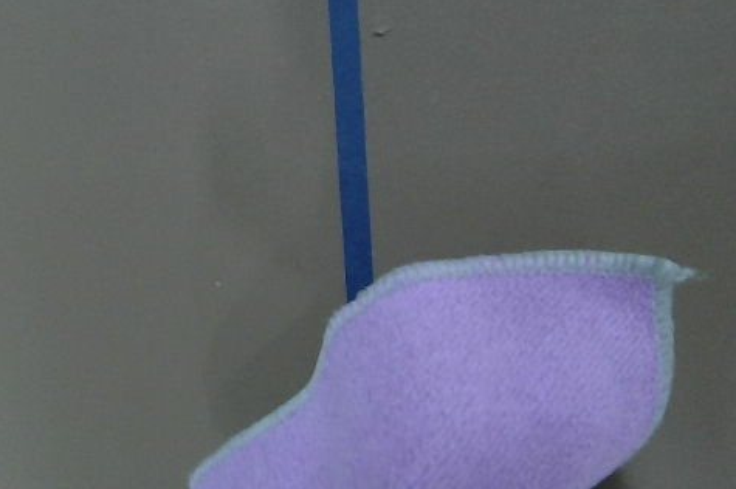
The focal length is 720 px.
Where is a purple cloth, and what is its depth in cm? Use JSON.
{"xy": [482, 387], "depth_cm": 18.2}
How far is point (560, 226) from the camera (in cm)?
22.8
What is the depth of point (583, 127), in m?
0.22
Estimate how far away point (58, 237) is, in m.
0.28
